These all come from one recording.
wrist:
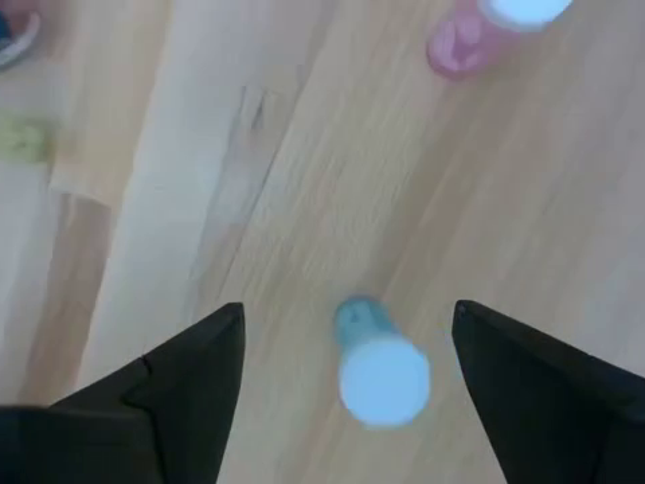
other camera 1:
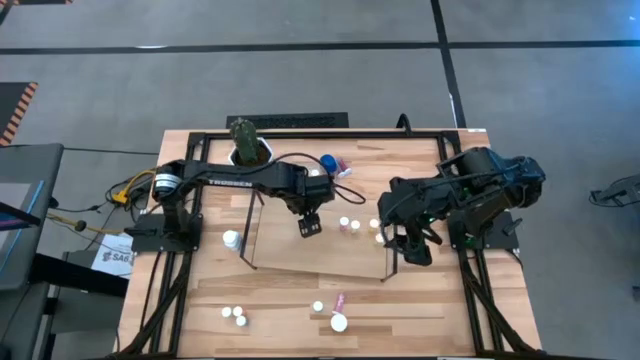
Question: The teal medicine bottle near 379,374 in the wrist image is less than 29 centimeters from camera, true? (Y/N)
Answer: Y

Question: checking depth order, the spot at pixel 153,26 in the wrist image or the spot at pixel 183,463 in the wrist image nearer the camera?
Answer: the spot at pixel 183,463 in the wrist image

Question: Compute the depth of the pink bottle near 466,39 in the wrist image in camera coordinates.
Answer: 17 centimeters

